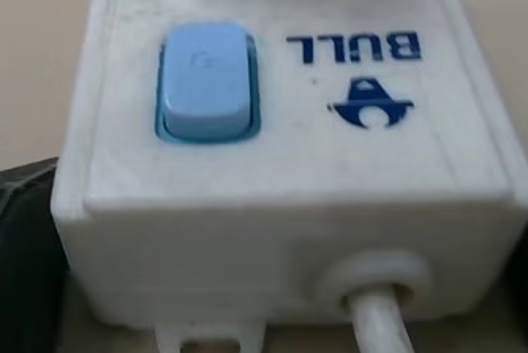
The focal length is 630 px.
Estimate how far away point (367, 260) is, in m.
0.07
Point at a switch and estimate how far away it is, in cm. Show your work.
Location: (203, 78)
Edge pixels: (157, 83), (256, 83)
Apparent size = 256 - 157 = 99 px
Real size ≈ 1.2 cm
Depth = focal length × real size / apparent size = 630 × 1.2 / 99 = 7.6 cm
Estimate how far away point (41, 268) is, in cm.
7.6
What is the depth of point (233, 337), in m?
0.08
